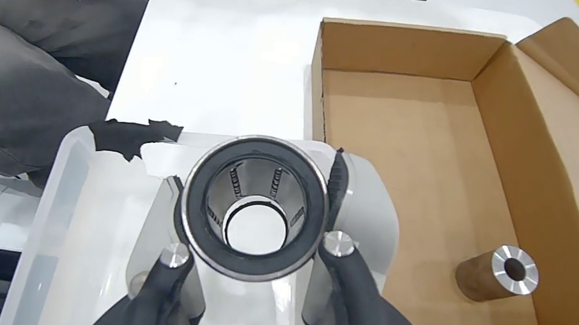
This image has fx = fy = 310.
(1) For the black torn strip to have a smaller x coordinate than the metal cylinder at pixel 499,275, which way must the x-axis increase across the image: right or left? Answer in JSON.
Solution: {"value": "right"}
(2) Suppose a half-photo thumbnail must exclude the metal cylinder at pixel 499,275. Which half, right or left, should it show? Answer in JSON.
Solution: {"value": "left"}
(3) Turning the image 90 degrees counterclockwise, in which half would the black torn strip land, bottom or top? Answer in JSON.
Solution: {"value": "bottom"}
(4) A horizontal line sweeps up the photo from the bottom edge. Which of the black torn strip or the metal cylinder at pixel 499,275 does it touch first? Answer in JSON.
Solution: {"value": "the metal cylinder"}
